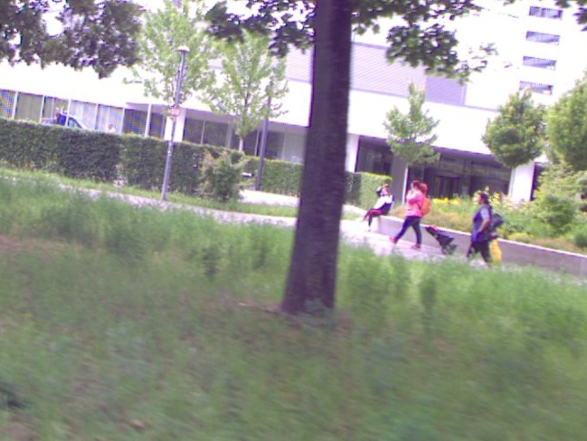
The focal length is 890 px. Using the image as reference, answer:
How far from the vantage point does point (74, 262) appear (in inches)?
347

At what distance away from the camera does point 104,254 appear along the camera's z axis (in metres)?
10.0

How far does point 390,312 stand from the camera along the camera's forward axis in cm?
846

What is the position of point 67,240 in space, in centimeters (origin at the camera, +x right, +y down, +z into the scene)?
(-291, 26, 1129)

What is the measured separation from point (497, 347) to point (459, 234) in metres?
14.5

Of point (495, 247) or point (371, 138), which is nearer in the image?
point (495, 247)

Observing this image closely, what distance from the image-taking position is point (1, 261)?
26.8ft

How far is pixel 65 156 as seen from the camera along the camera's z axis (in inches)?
1049

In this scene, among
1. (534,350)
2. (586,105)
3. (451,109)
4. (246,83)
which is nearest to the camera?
(534,350)

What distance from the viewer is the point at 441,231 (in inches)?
862

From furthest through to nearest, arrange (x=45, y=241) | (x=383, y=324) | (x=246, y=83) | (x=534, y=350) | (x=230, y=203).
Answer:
(x=246, y=83)
(x=230, y=203)
(x=45, y=241)
(x=383, y=324)
(x=534, y=350)

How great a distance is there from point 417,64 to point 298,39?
1.62m

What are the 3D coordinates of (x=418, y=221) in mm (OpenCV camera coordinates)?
(2792, -9, 21445)

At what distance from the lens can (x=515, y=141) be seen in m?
36.1

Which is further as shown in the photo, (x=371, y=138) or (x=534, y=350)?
(x=371, y=138)

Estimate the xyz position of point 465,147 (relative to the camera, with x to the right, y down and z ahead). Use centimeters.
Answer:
(926, -398, 5100)

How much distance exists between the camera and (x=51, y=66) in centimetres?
1273

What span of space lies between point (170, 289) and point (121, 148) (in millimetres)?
19593

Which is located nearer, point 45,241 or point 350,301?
point 350,301

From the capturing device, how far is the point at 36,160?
2660 cm

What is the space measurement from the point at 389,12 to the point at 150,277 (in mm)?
5325

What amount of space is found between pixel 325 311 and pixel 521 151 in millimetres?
29473

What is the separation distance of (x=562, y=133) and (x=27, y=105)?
3363 cm
